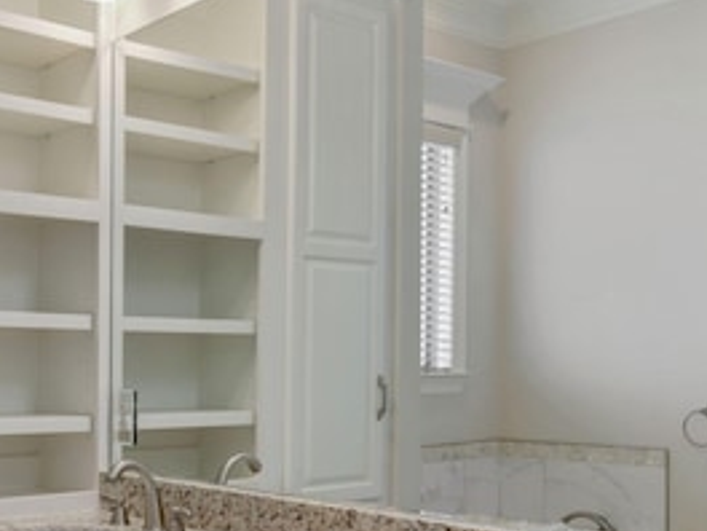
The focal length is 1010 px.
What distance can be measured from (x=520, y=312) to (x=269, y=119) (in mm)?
735

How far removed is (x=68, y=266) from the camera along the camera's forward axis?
2.46 metres

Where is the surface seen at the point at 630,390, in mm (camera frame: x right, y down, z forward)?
(407, 189, 1571)

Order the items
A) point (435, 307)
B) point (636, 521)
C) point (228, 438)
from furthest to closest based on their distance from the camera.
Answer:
point (228, 438)
point (435, 307)
point (636, 521)

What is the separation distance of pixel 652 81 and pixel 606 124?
0.28ft

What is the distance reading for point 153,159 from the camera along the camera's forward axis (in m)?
2.39

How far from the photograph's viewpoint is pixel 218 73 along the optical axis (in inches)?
89.9

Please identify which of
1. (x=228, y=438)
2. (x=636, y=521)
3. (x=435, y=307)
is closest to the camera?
(x=636, y=521)

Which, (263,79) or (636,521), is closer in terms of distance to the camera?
(636,521)

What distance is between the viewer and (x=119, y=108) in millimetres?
2422

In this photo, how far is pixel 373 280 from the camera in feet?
6.32

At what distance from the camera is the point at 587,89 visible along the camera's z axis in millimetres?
1642

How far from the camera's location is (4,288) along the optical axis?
247 centimetres

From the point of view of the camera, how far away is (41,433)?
2.32 m

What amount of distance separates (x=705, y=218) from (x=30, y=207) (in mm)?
1438

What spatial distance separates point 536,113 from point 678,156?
0.25 meters

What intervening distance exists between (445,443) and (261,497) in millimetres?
474

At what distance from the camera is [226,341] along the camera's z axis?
2250 mm

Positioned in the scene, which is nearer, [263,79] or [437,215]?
[437,215]

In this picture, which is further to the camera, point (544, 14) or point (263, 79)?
point (263, 79)

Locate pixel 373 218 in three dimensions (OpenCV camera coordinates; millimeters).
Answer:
(32, -84, 1934)

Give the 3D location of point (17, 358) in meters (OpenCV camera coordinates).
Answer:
(-0.86, 0.23, 2.49)

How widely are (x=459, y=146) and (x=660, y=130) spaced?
35 centimetres
